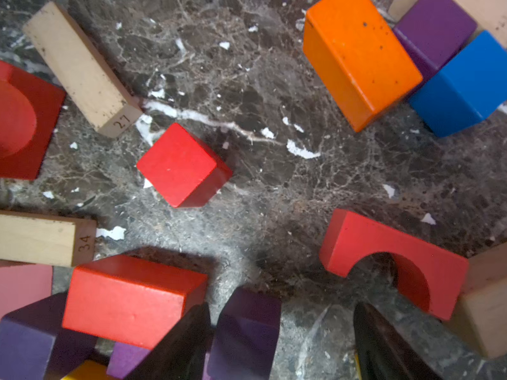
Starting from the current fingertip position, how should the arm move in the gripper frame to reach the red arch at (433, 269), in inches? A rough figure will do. Move the gripper 3 inches to the right, 1 inch up and 1 inch forward.
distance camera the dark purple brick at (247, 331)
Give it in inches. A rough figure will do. The depth is 4 inches.
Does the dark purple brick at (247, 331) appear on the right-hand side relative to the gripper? no
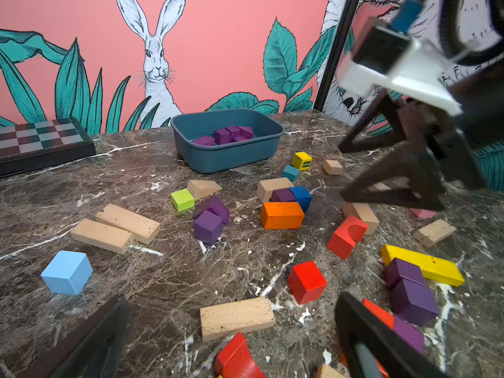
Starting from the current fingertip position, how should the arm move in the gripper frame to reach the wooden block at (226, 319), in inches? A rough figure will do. Move the gripper 0 inches to the left, 5 inches down and 3 inches forward.
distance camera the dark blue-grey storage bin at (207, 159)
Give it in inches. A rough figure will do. The depth is 16 inches.
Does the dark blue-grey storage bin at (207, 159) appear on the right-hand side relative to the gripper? no
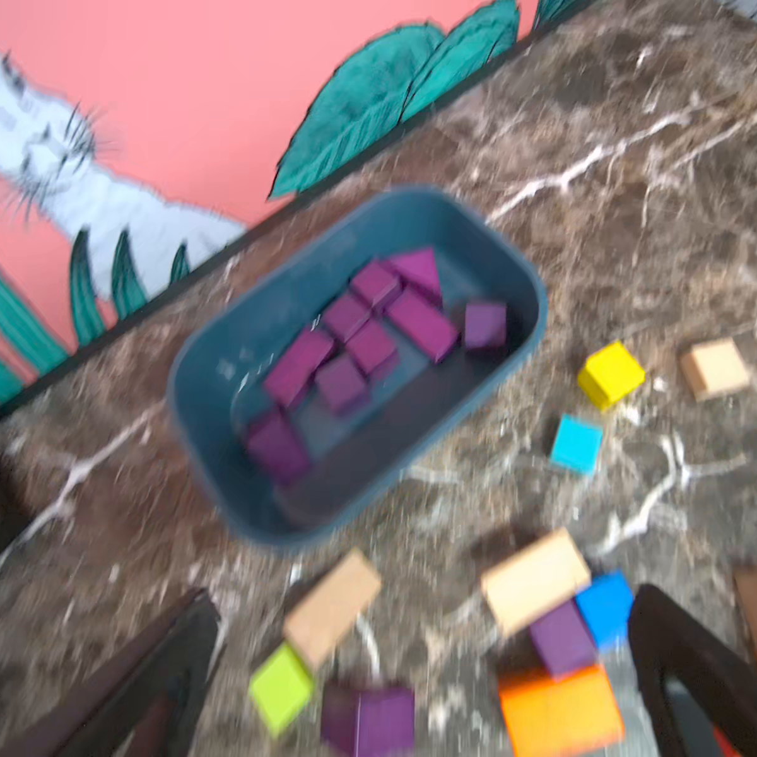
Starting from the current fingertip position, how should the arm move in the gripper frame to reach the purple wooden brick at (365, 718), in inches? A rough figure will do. Move the gripper 1 inch to the left, 7 inches down and 3 inches forward.
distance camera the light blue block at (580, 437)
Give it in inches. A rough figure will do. The depth is 12 inches.
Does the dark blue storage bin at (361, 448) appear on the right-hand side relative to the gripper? no
